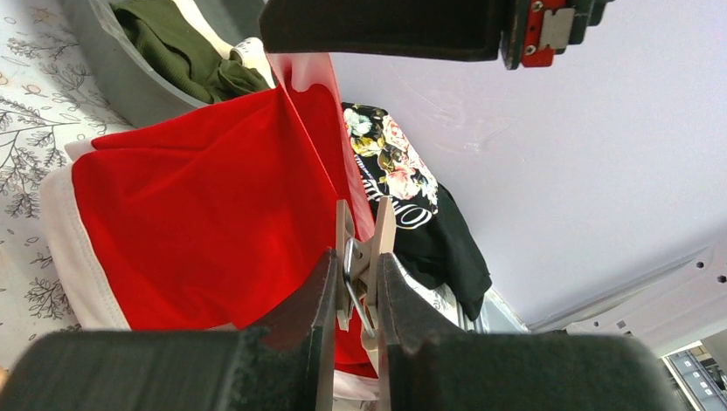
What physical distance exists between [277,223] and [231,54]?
0.310 m

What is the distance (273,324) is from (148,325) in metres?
0.163

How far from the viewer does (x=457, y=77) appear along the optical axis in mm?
594

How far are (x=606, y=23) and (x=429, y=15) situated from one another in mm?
568

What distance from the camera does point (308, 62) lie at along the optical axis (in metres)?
0.152

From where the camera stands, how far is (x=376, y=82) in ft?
2.000

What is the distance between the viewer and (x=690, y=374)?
121.06 inches

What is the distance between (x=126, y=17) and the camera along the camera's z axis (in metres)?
0.342

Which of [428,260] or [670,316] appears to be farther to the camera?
[428,260]

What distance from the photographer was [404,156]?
1.862 feet

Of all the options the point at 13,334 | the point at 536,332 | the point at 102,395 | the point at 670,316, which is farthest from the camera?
the point at 536,332

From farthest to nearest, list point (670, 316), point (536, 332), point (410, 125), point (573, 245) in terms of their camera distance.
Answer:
point (536, 332) → point (573, 245) → point (410, 125) → point (670, 316)

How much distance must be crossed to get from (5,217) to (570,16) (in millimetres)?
268

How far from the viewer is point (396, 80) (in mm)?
606

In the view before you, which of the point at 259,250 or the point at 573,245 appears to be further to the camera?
the point at 573,245

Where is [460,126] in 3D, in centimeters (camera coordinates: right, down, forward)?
(16.3, -13.4, 63.4)

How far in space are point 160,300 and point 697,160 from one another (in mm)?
769

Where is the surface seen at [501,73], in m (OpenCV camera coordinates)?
(0.214, -0.205, 0.583)

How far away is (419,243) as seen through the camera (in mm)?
517

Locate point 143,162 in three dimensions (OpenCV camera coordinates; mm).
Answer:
(-111, -22, 190)

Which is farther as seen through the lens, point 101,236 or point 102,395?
point 101,236

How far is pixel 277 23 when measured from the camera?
0.416 feet

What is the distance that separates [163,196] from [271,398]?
0.170 metres
